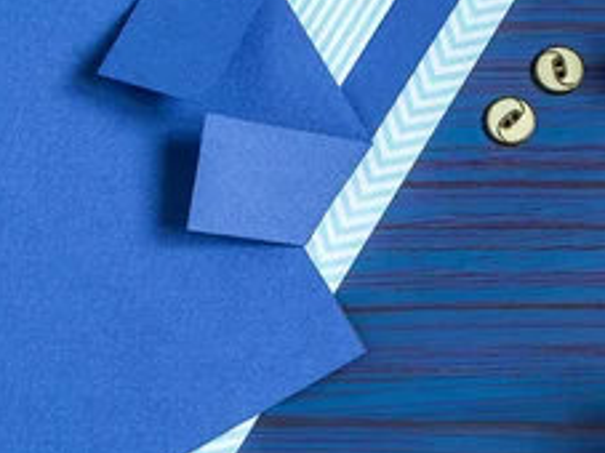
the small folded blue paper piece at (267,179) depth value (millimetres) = 542
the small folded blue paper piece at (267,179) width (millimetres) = 27
